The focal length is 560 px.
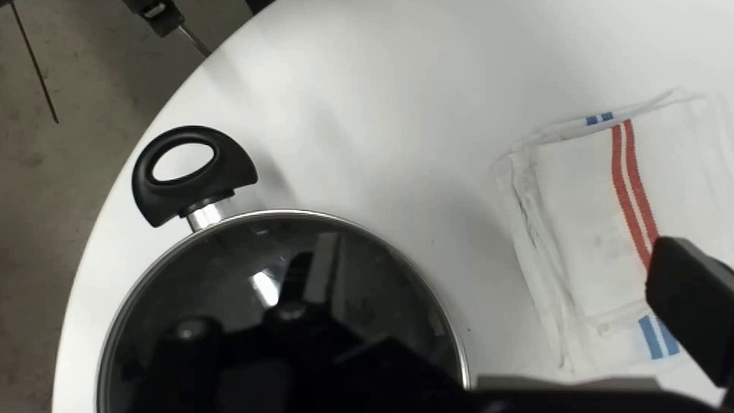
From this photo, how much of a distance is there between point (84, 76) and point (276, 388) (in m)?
1.33

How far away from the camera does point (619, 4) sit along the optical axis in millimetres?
486

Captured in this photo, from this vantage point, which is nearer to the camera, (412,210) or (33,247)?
(412,210)

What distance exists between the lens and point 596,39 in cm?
48.7

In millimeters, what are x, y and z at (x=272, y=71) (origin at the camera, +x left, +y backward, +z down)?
(82, -487, -118)

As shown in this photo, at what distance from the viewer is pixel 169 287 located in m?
0.40

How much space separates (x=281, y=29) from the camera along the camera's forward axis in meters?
0.48

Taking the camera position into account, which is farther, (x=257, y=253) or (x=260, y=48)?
(x=260, y=48)

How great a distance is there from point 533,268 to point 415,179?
128 mm

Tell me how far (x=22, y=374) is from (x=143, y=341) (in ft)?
3.35

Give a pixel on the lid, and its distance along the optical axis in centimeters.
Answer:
(230,273), 43.6 centimeters

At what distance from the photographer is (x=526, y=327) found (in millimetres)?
485

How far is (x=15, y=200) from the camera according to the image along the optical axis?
124.1 centimetres

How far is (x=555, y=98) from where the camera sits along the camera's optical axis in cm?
48.7

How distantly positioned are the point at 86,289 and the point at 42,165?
35.52 inches

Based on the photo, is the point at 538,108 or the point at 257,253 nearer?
the point at 257,253

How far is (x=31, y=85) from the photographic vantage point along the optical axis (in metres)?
1.27

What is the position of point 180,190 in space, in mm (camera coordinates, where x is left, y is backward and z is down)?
(124, -377, -11)
